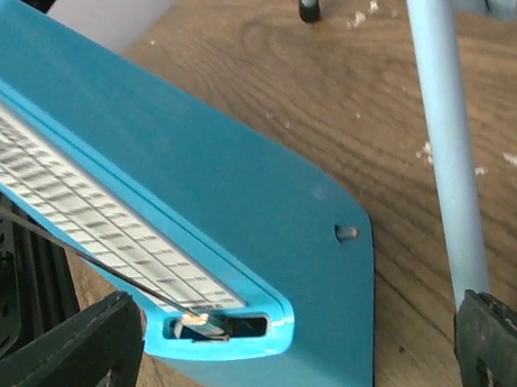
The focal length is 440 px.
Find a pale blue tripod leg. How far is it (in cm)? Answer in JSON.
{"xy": [468, 239], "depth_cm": 15.5}
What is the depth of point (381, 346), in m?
0.21
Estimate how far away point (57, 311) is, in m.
0.35
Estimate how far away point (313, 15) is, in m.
0.39
